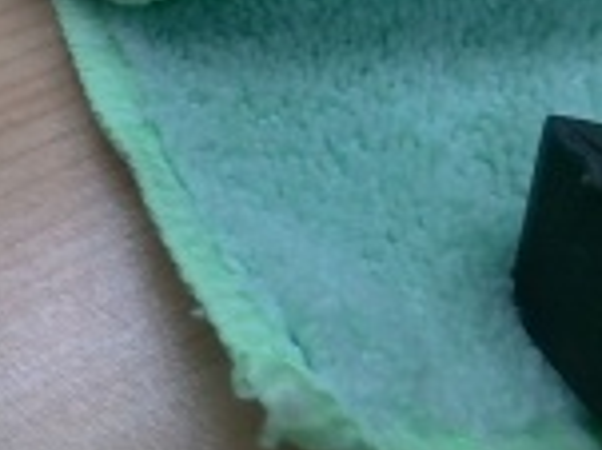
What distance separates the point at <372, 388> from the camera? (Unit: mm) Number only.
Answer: 92
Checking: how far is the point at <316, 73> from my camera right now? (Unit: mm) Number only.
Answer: 104
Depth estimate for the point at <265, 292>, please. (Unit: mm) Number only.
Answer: 93
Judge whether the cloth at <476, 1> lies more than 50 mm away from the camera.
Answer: Yes
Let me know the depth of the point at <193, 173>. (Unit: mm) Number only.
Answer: 99
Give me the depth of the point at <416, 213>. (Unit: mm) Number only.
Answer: 102
